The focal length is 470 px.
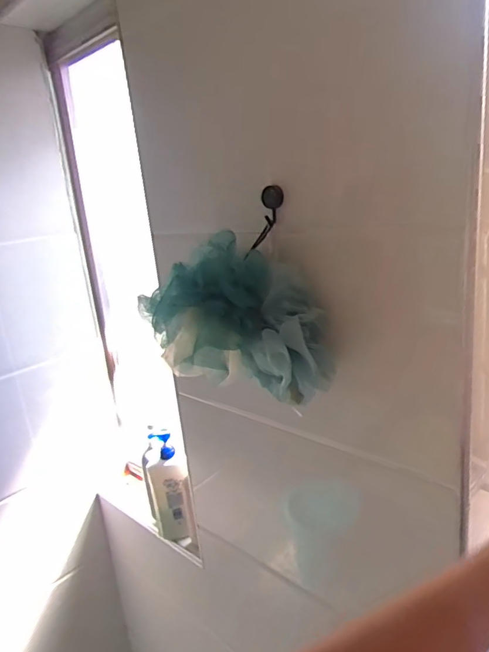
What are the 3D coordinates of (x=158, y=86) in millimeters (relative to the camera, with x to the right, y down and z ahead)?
(-152, -423, 829)

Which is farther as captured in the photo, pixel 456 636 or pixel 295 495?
pixel 295 495

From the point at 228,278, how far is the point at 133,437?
1.056 m

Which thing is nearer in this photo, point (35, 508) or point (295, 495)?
point (35, 508)

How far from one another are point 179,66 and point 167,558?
1.277m

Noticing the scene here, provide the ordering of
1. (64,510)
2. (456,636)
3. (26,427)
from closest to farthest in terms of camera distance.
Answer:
(456,636), (26,427), (64,510)

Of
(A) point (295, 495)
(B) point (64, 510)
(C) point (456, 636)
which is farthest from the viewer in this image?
(A) point (295, 495)

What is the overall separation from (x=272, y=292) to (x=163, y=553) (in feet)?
3.651

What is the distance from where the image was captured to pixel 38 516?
1.201m

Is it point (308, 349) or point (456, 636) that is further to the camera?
point (308, 349)

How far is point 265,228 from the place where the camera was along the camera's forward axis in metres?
0.614

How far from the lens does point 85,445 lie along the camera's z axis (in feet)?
4.070

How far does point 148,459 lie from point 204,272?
66.8 cm

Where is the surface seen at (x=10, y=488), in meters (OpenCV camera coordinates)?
(-0.563, 0.391, 1.130)

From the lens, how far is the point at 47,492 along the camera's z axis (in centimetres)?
120.2

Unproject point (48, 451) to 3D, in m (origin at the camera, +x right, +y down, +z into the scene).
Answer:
(-0.484, 0.310, 1.162)

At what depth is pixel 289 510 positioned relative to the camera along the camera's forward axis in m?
2.005

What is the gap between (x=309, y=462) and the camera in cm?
198.9

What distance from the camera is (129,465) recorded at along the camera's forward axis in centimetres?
138.3

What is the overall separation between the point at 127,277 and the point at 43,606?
2.973ft

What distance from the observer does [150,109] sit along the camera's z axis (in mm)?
819

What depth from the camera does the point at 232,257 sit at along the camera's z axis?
0.606 metres

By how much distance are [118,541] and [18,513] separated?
30.9cm
